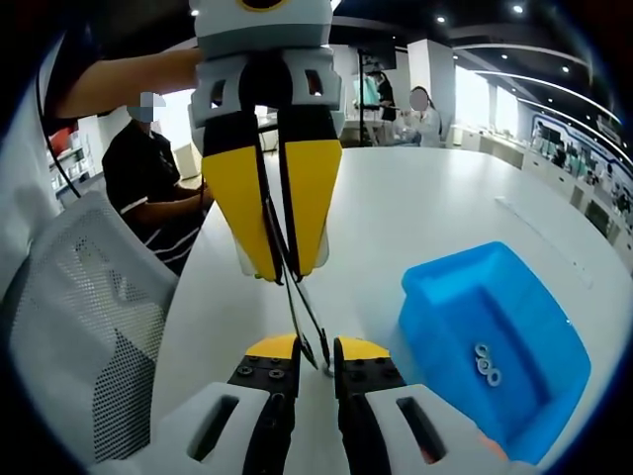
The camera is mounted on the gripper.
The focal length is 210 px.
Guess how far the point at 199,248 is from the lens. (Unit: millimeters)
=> 254mm
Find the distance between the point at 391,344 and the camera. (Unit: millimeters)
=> 137mm
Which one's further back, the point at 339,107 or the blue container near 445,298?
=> The blue container near 445,298
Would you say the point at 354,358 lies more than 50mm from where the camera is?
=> Yes
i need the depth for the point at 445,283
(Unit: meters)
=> 0.140m
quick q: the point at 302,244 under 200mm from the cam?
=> Yes
